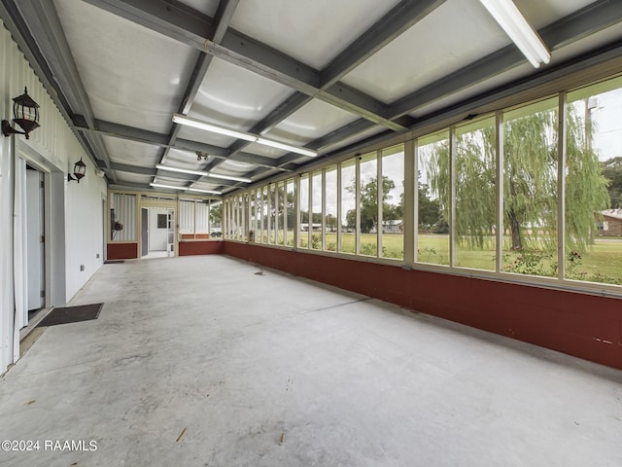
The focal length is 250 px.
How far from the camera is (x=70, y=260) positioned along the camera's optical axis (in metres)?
4.40

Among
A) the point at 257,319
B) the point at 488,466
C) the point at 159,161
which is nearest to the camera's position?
the point at 488,466

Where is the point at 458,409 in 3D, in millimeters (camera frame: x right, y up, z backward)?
(1116, -1330, -1901)

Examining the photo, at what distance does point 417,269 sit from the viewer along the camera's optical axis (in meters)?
4.21

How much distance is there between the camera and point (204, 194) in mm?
12570

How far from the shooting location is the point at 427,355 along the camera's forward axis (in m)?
2.71

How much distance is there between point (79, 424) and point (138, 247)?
10750 mm

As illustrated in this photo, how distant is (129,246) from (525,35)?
1283 cm

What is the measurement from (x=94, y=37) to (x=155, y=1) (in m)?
1.06

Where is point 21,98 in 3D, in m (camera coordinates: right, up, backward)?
(-2.65, 1.23, -2.30)

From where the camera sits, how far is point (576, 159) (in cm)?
280

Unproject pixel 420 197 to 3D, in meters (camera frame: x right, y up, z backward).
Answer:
(1.87, 0.61, -4.29)

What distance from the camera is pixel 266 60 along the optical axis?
2.64 m

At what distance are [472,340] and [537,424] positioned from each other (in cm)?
140

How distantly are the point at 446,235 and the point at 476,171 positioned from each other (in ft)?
3.34

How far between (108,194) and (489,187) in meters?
12.7

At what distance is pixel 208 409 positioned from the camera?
186 centimetres

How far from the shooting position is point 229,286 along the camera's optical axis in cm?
589

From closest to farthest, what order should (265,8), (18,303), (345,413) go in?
1. (345,413)
2. (265,8)
3. (18,303)

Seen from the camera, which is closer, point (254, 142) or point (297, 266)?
point (254, 142)

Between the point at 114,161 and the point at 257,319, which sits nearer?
the point at 257,319

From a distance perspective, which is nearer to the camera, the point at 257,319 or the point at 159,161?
the point at 257,319

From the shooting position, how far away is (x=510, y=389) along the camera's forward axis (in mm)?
2133
